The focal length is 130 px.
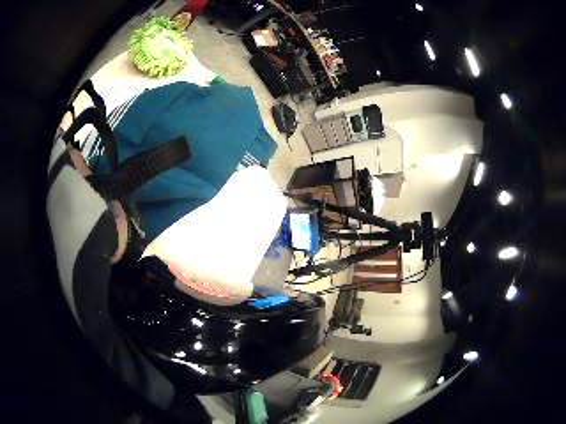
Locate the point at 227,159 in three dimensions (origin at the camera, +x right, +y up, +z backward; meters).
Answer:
(-0.103, 0.077, -0.211)

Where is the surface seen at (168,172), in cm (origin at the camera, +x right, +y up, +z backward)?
(-16.2, 4.4, -14.1)

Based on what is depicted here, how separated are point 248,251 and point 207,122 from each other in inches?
10.52

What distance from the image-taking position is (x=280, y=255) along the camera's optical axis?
1.273 ft

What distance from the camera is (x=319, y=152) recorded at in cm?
200.3

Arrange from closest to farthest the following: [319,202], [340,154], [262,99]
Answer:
[319,202] < [262,99] < [340,154]

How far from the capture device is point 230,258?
0.818 feet

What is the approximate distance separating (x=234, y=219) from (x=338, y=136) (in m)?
1.988

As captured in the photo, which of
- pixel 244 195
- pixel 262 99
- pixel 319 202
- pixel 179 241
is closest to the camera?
pixel 179 241

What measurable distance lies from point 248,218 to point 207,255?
121 mm

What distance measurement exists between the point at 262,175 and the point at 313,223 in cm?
19.4

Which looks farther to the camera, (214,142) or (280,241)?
(280,241)

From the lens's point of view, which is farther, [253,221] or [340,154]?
[340,154]

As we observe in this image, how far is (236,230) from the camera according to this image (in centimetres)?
26.8

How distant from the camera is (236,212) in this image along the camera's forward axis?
0.273m

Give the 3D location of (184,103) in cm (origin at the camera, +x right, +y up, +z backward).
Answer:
(-14.6, 14.4, -12.7)

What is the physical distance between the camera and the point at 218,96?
0.547 ft

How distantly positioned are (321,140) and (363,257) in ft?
6.322

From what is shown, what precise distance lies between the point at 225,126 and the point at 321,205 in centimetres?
32.4

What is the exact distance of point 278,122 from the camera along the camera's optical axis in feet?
4.324

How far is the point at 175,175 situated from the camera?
15.1 cm

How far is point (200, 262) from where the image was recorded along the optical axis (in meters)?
0.197

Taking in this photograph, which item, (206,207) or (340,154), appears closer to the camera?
(206,207)
